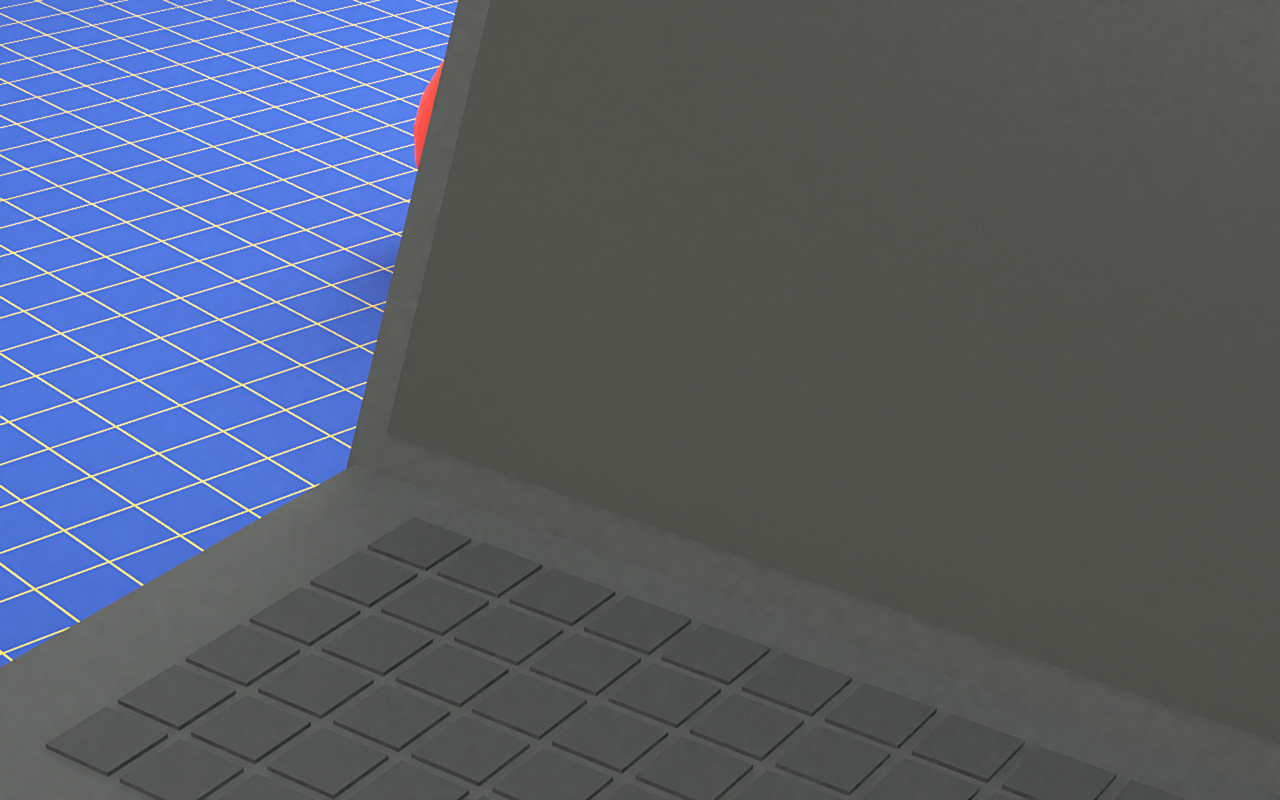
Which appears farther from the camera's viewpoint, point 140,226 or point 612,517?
point 140,226

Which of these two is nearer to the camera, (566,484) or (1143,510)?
(1143,510)

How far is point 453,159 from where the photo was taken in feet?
1.853

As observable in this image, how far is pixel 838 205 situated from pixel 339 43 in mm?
416

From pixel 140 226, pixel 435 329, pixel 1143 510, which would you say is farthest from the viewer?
pixel 140 226

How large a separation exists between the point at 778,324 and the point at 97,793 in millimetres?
169

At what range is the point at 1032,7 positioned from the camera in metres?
0.496

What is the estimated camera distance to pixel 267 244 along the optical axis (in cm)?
72.5

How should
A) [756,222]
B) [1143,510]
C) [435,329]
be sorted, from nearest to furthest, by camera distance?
[1143,510], [756,222], [435,329]

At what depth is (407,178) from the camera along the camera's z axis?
2.547ft

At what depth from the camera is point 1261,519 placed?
1.545 feet

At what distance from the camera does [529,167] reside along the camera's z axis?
55.5 centimetres

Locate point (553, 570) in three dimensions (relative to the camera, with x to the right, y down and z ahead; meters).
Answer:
(-0.018, 0.036, 0.534)

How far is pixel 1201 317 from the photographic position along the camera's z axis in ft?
1.567

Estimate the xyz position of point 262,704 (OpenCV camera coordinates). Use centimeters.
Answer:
(-7.3, 5.9, 48.3)

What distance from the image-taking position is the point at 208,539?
56.7cm

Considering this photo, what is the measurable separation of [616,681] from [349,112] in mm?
377

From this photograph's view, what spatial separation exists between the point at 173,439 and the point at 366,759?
16.7 cm

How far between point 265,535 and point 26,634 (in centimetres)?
5.5

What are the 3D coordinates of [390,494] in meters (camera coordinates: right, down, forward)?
(-0.056, 0.021, 0.564)

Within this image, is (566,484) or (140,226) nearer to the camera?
(566,484)

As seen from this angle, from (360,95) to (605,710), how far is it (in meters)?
0.405

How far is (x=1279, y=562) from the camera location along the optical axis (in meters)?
0.469
